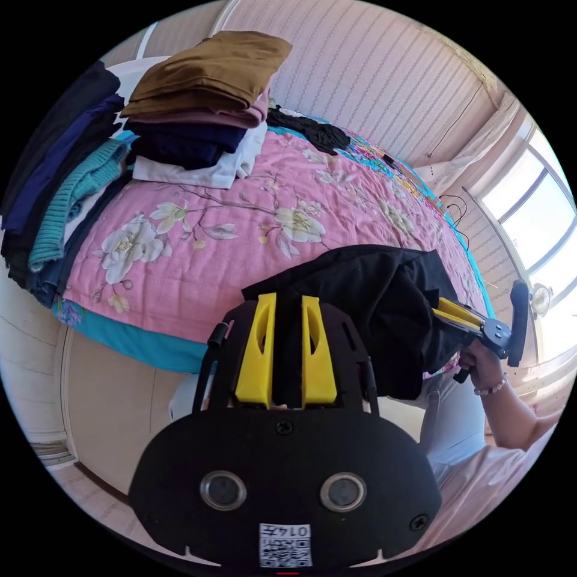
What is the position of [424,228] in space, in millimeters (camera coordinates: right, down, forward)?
(615, -304, 595)

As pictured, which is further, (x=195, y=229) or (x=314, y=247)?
(x=314, y=247)

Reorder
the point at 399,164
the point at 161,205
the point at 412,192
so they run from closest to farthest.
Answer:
the point at 161,205, the point at 412,192, the point at 399,164

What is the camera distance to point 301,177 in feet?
1.400

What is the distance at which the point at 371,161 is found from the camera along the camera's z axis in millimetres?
833

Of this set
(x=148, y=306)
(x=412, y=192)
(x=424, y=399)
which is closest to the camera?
(x=148, y=306)

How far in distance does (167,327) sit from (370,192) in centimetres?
74.5

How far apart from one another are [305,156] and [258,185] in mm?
330

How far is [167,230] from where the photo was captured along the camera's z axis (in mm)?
236

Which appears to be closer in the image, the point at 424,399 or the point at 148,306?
the point at 148,306

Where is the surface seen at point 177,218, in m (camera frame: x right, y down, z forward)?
(-0.207, -0.138, 0.249)

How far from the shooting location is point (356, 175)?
566 millimetres

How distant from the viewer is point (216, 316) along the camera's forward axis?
0.228 metres

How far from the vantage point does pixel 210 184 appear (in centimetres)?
29.8

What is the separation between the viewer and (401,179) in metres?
0.884

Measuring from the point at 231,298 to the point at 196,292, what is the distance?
0.177ft

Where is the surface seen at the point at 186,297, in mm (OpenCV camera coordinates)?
(-153, 4, 220)

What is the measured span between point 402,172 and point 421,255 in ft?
4.017

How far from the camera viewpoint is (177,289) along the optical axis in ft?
0.718

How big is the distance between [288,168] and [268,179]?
0.377ft

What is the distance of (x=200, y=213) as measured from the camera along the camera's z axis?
10.64 inches

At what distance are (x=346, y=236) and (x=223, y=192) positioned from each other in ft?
0.960

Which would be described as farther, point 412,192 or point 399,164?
point 399,164
